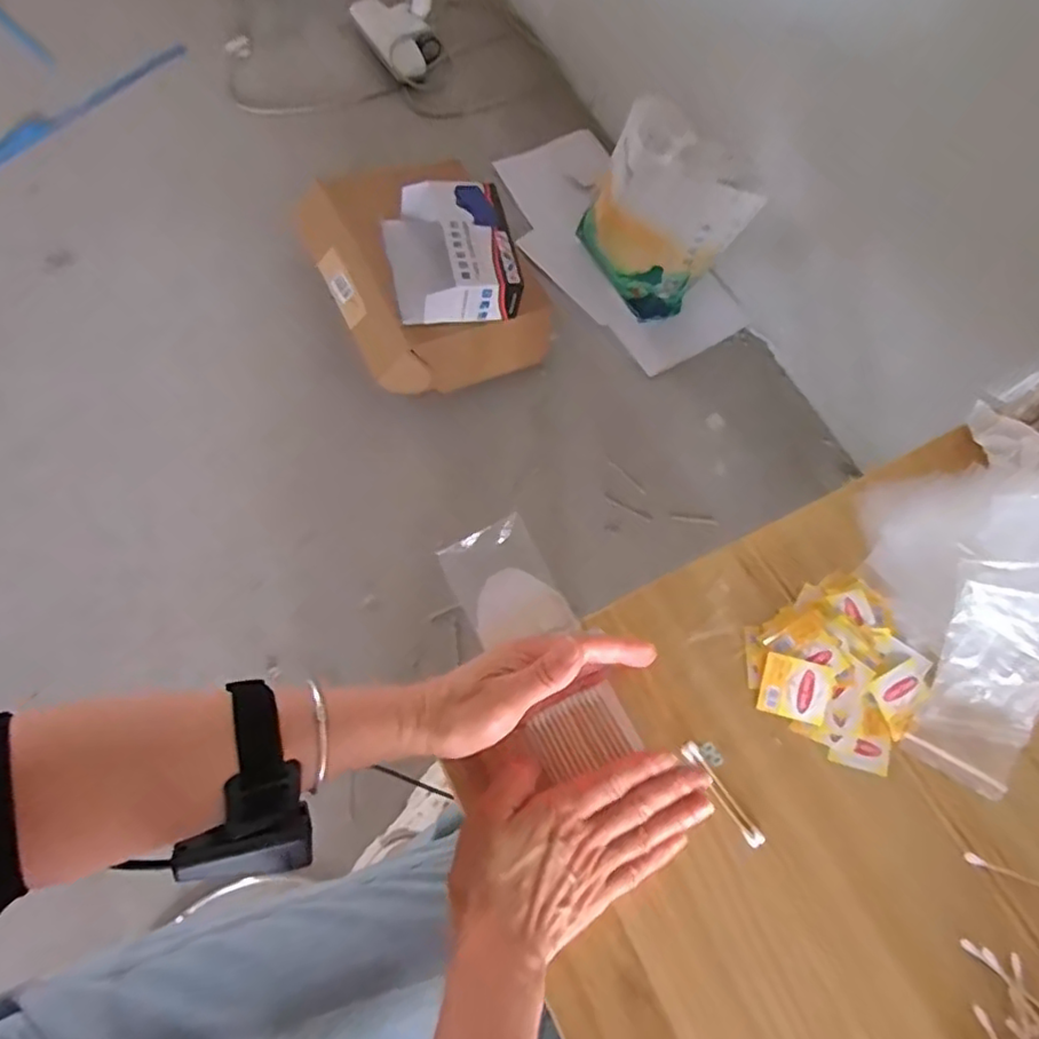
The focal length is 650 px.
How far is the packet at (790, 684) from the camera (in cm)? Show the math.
Edge pixels: (760, 678), (831, 699)
Real size ≈ 5.1 cm
Apparent size = √((831 - 760)² + (699 - 678)²) = 74 px
Depth = focal length × real size / apparent size = 650 × 5.1 / 74 = 44.8 cm
